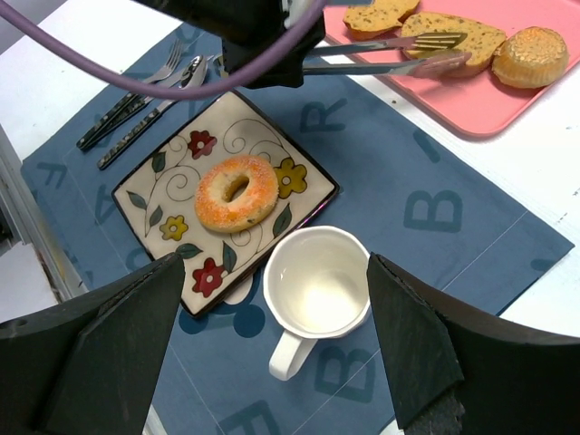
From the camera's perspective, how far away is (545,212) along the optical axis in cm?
34.4

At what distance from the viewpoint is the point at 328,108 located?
437 mm

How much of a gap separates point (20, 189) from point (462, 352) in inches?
24.74

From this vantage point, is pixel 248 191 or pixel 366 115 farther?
pixel 366 115

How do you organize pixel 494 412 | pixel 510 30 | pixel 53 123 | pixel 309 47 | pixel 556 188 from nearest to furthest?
1. pixel 494 412
2. pixel 309 47
3. pixel 556 188
4. pixel 510 30
5. pixel 53 123

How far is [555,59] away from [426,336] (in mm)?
395

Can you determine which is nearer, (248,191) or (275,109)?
(248,191)

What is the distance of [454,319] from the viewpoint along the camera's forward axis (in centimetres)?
8.3

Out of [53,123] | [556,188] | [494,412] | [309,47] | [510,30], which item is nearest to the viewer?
[494,412]

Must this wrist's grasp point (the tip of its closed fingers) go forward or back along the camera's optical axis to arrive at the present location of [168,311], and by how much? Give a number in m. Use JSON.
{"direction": "back", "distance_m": 0.022}

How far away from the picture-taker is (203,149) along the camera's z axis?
449 mm

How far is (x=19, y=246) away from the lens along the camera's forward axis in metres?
0.479

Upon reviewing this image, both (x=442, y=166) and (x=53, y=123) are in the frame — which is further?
(x=53, y=123)

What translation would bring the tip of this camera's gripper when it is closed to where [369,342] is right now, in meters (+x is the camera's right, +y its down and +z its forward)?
(0.082, 0.097, 0.189)

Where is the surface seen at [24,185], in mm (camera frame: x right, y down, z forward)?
(-396, -56, 522)

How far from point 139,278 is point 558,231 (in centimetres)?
37.8

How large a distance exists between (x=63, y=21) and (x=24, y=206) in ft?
1.201

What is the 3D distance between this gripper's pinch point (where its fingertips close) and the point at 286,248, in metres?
0.127

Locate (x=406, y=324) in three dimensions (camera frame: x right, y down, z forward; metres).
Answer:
(0.035, 0.030, 0.105)

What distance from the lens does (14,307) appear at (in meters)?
0.447

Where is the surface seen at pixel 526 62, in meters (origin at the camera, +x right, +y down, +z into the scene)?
(0.240, -0.162, 0.356)

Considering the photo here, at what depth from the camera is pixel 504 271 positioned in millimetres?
330

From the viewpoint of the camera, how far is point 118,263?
43.2cm

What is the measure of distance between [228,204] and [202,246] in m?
0.063

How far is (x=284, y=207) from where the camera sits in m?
0.396

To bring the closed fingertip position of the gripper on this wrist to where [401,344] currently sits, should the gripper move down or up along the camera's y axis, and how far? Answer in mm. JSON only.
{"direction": "down", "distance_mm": 21}

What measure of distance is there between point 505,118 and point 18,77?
0.758m
